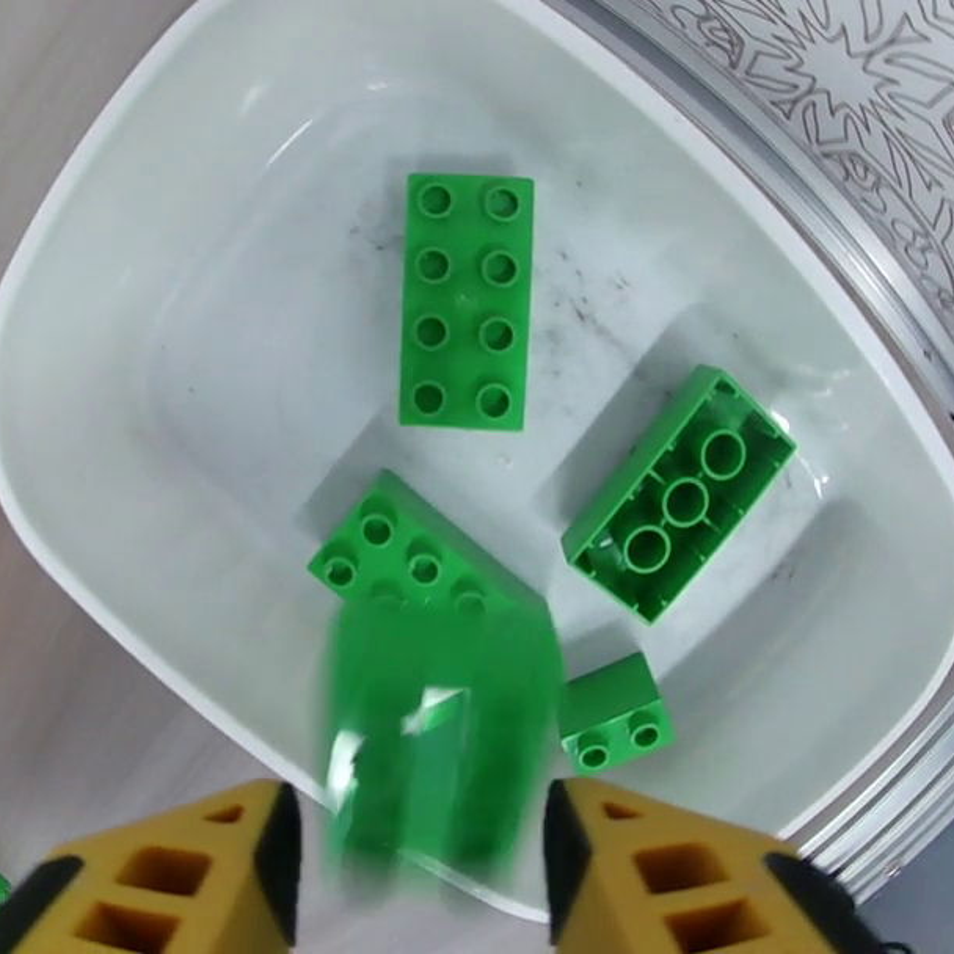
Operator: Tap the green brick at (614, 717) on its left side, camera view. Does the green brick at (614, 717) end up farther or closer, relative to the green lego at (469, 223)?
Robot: Farther
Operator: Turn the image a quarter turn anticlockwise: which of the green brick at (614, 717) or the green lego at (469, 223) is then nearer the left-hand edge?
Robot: The green lego
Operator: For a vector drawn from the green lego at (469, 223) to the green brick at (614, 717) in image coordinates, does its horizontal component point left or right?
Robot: Right
